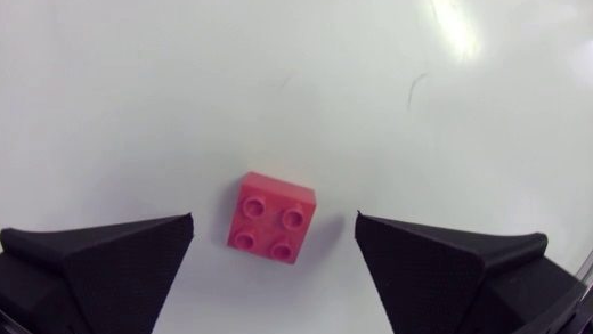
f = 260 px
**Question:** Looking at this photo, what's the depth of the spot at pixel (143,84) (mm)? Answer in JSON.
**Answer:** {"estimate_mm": 110}

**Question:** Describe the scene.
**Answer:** A red toy brick with four round studs sits on a smooth, pale surface. Two black gripper fingers reach in from the lower left and lower right, on either side of the brick. Light reflects off the surface near the top right.

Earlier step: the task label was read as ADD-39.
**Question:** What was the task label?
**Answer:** The task label was ADD-39.

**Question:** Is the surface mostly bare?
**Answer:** Yes, most of the surface has nothing on it.

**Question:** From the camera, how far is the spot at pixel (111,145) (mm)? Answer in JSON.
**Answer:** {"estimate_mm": 117}

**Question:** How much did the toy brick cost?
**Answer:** The photo doesn't show what the brick cost, so I can't tell.

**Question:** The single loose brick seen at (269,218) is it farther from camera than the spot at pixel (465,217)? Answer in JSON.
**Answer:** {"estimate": false}

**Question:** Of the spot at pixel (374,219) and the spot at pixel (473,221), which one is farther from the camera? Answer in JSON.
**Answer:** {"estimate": "spot at pixel (473,221)"}

